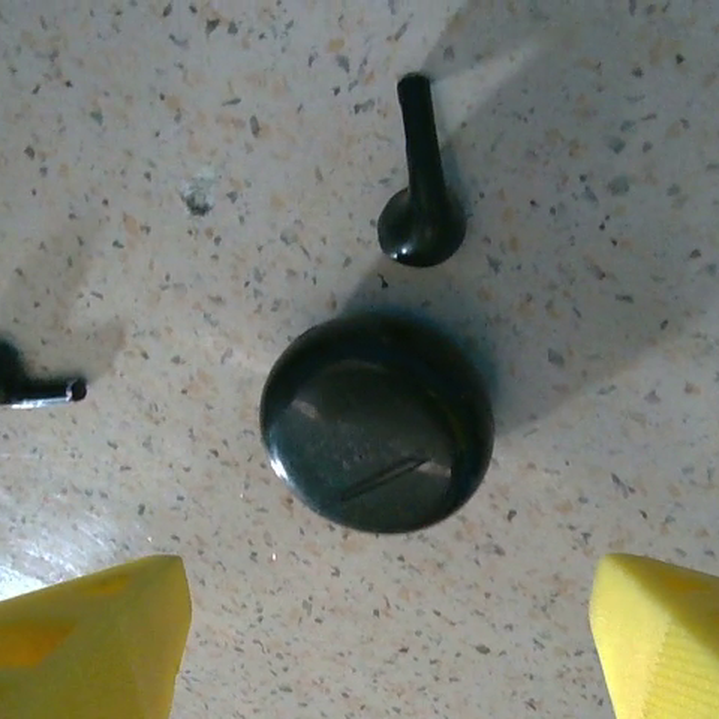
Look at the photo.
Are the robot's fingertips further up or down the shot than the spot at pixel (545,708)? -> up
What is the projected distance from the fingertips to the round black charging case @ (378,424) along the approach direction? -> around 3.1cm
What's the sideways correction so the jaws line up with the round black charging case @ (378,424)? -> 0.2cm left
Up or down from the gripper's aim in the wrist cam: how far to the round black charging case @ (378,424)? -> 1.1cm up
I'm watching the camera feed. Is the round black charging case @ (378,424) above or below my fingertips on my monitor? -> above
